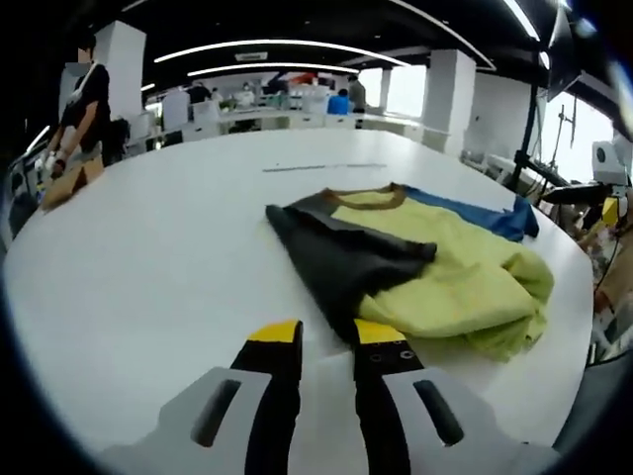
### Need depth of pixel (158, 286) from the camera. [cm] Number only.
14.5

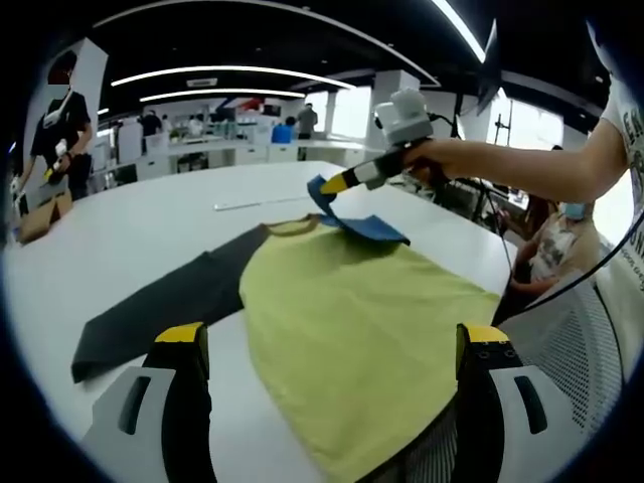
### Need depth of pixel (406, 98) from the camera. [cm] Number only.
22.9

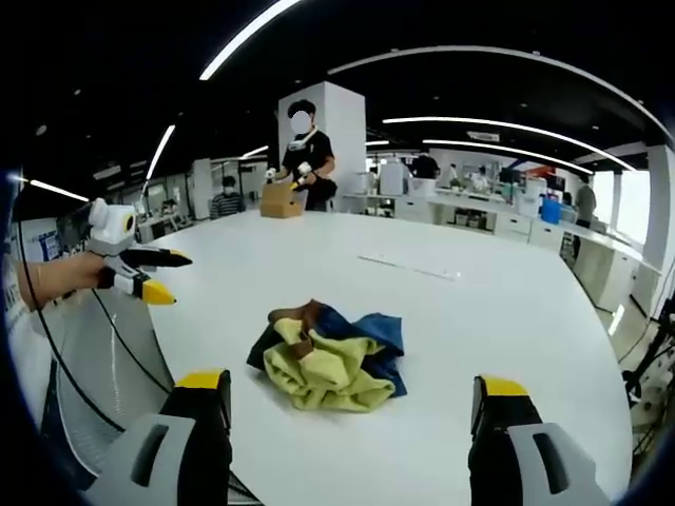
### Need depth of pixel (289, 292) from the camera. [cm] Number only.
49.5

